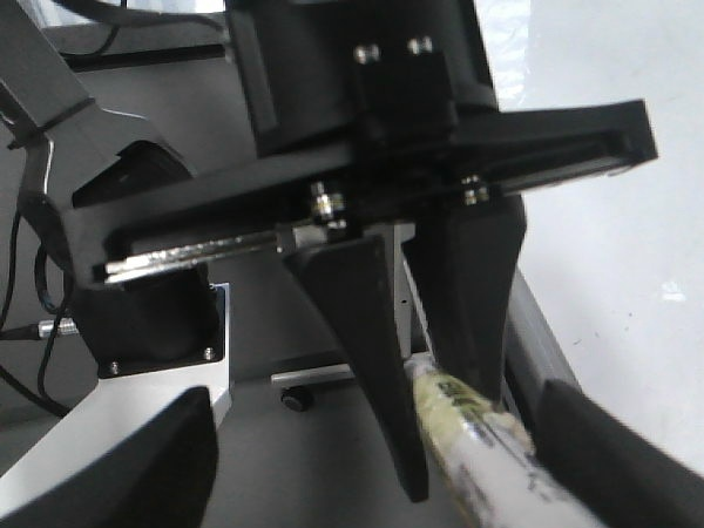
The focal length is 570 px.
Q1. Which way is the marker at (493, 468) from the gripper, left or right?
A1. For the marker at (493, 468), it's right.

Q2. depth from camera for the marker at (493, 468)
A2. Depth: 102 mm.

